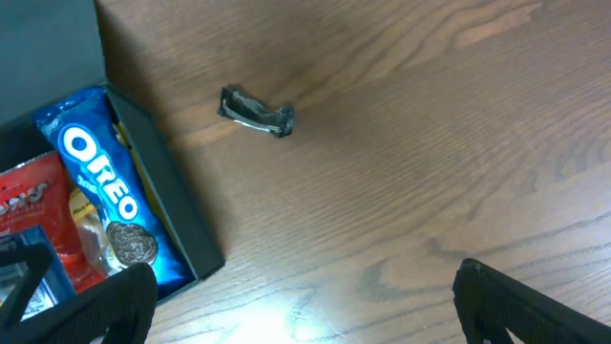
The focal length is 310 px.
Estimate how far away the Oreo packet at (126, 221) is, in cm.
24.7
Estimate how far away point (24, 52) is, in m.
0.302
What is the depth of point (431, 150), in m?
0.338
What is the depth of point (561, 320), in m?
0.060
